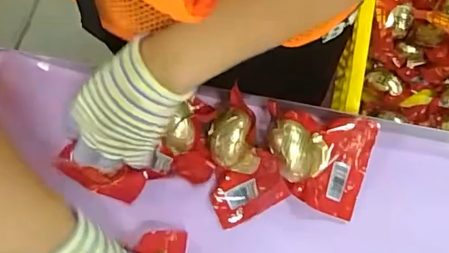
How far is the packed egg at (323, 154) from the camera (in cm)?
47.1
